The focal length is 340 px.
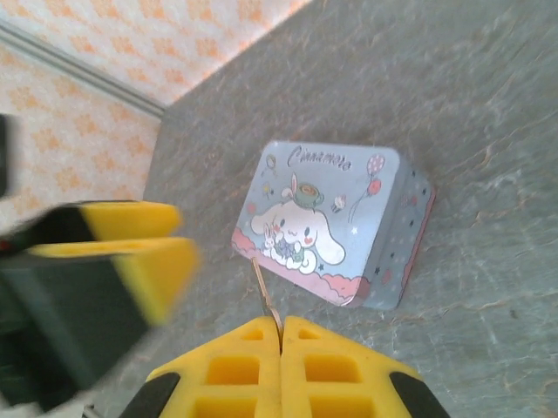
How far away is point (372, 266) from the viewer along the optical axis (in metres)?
0.259

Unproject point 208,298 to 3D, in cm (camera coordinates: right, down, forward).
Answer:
(-11.0, 13.8, 50.9)

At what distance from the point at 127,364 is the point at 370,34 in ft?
2.239

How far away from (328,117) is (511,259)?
0.266 m

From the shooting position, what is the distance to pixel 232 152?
584mm

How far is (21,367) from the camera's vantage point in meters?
0.131

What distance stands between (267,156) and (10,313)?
0.925 feet

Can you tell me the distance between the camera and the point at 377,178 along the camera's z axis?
0.266 meters

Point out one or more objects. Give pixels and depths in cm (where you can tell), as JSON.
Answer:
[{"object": "key", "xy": [265, 293]}, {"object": "tin", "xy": [336, 231], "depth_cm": 28.0}]

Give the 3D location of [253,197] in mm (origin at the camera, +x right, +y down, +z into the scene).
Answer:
(-32, -10, 374)

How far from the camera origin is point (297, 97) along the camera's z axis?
498 mm

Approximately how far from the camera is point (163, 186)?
0.755m

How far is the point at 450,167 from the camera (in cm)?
30.5

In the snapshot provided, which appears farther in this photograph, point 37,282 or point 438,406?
point 37,282

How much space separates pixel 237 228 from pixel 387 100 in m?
0.219

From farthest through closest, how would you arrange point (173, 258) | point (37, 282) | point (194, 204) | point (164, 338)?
point (194, 204) > point (164, 338) > point (173, 258) > point (37, 282)

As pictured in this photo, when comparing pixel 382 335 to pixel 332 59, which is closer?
pixel 382 335

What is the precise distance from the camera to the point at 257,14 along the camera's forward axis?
0.622 metres
